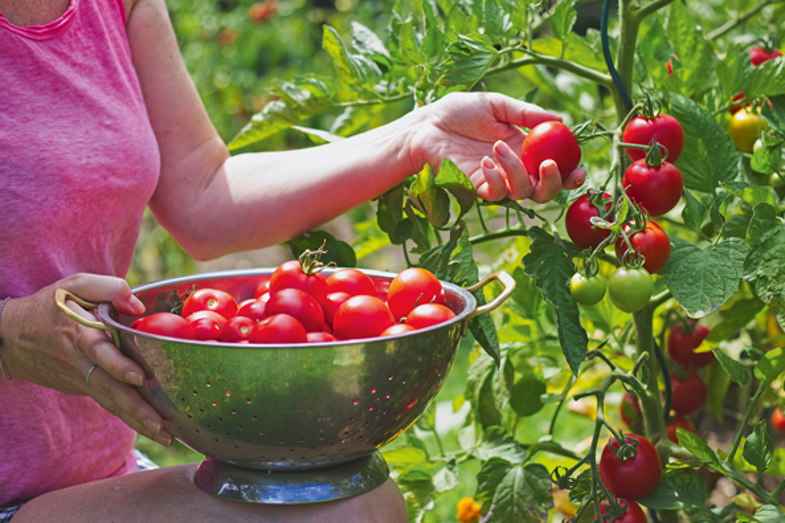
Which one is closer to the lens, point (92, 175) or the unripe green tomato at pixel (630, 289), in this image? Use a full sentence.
Out of point (92, 175) and the unripe green tomato at pixel (630, 289), closest to the camera is the unripe green tomato at pixel (630, 289).
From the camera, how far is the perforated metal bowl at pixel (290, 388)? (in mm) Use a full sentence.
Measured from the camera, the perforated metal bowl at pixel (290, 388) is 754mm away.
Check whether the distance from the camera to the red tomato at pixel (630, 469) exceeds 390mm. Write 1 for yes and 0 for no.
1
